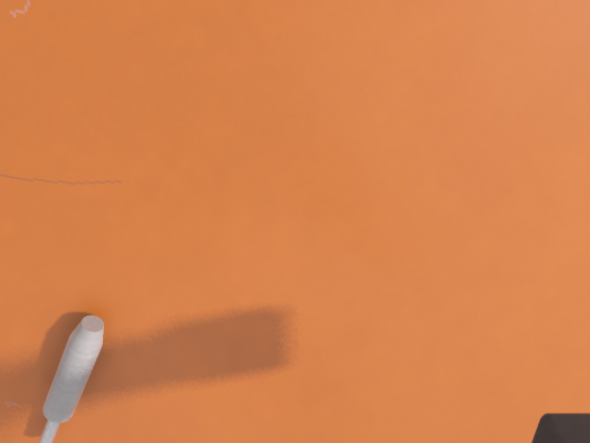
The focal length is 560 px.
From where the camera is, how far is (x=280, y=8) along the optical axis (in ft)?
0.348

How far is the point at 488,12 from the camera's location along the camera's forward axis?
10.7 centimetres

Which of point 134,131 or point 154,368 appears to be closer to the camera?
point 134,131

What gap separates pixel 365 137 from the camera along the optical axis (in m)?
0.121

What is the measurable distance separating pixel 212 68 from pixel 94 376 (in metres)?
0.099

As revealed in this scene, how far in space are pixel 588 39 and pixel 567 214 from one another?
0.135ft

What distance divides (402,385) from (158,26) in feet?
0.386

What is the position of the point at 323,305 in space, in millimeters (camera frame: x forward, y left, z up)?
(146, -8, -22)

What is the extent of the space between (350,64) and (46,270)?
0.295 ft

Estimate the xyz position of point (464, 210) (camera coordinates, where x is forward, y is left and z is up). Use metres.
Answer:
(0.131, -0.040, 0.003)

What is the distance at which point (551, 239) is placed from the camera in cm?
13.5

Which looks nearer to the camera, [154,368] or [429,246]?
[429,246]

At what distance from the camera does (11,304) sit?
0.479 feet

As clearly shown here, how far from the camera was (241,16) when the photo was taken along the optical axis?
0.107 m

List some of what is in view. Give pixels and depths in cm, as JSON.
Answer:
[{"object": "plug", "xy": [71, 376], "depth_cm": 14.8}]

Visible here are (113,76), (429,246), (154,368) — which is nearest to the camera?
(113,76)

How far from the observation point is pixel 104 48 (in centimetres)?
11.0

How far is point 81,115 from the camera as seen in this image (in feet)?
0.386
